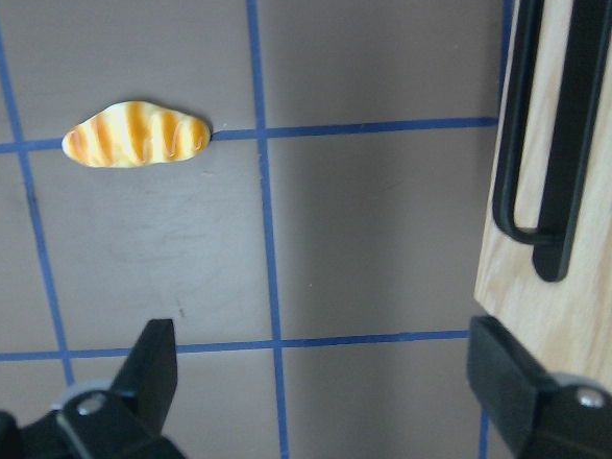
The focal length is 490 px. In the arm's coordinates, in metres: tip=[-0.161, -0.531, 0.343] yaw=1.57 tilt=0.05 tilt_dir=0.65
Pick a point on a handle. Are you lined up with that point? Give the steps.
Handle: pixel (553, 237)
Going straight down, the gripper lands at: (295, 163)
Error right in the image ≈ 0.139 m
Error up in the image ≈ -0.010 m
Image right, in the arm's axes = (cos(yaw), sin(yaw)) = (cos(1.57), sin(1.57)) = (0.001, 1.000)
Image up, in the arm's axes = (-sin(yaw), cos(yaw)) = (-1.000, 0.001)
Move = error right * image right + error up * image up = 0.139 * (0.001, 1.000) + (-0.010) * (-1.000, 0.001) = (0.010, 0.139) m
Goal = tip + move = (-0.161, -0.531) + (0.010, 0.139) = (-0.151, -0.392) m
Distance to move = sqrt(0.010^2 + 0.139^2) = 0.139 m
Lined up (within 0.02 m)? 0.139 >= 0.02, so no
